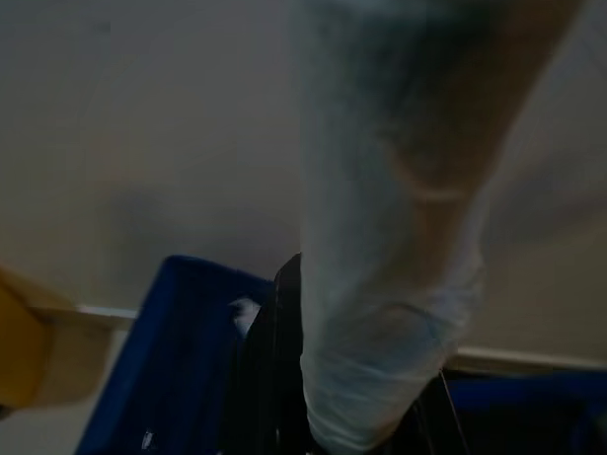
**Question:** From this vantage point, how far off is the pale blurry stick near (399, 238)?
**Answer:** 54 millimeters

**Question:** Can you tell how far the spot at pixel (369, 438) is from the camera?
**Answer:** 63 millimeters

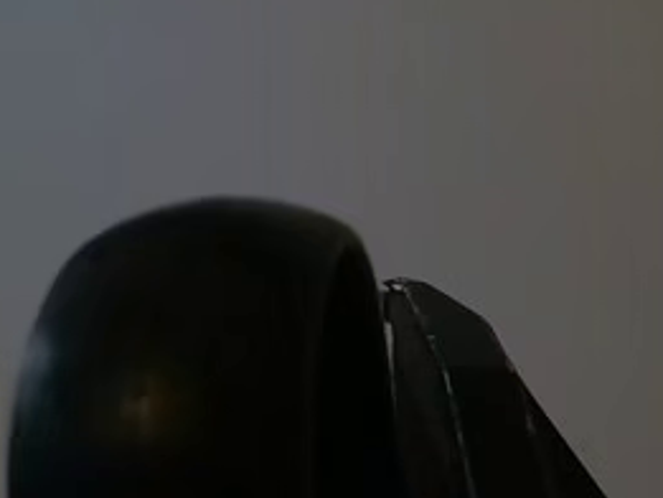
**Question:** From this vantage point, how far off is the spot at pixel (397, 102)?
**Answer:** 281 millimeters

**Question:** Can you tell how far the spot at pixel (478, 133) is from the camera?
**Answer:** 273 millimeters

